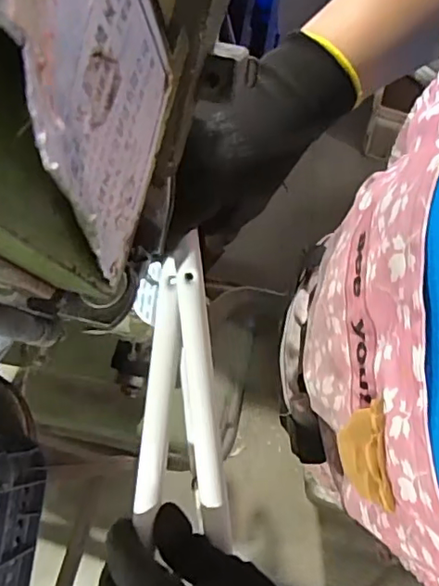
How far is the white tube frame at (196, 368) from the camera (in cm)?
33.6
